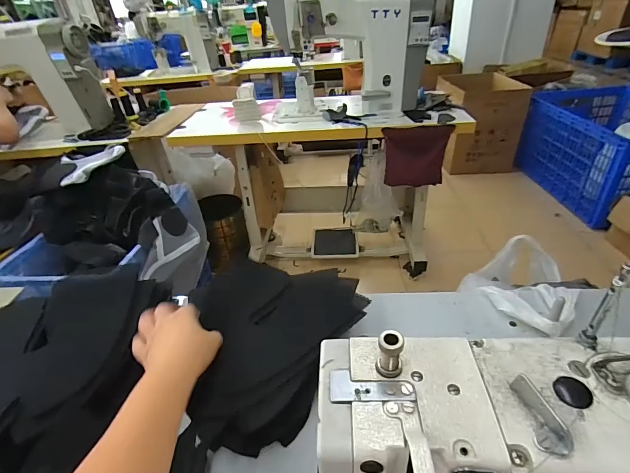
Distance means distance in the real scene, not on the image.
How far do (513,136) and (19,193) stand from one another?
2732 mm

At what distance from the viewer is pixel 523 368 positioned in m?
0.24

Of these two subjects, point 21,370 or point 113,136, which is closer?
point 21,370

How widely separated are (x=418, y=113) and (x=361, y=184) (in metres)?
0.36

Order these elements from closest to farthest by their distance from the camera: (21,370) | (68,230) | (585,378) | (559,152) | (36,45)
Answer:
(585,378) → (21,370) → (68,230) → (36,45) → (559,152)

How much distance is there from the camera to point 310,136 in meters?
1.42

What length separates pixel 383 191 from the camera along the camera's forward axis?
148.1 centimetres

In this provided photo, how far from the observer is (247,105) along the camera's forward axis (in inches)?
56.10

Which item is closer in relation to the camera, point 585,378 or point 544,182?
point 585,378

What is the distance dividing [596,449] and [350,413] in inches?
5.39

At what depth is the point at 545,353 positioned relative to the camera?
0.25 metres

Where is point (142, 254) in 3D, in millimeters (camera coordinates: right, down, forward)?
(-538, 57, 1104)

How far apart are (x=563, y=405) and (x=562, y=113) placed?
8.216ft

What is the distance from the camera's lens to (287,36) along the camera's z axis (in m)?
1.30

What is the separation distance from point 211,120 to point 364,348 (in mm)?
1497

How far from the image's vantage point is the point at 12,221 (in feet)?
4.47

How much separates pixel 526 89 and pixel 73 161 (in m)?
2.48

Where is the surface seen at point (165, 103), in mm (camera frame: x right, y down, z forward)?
(-741, -663, 1763)

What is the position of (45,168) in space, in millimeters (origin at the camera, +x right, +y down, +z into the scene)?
(-996, -250, 1313)

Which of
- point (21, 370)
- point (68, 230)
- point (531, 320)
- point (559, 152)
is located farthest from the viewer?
point (559, 152)

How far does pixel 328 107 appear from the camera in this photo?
1.51m

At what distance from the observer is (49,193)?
1.22 meters

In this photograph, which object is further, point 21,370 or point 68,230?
point 68,230
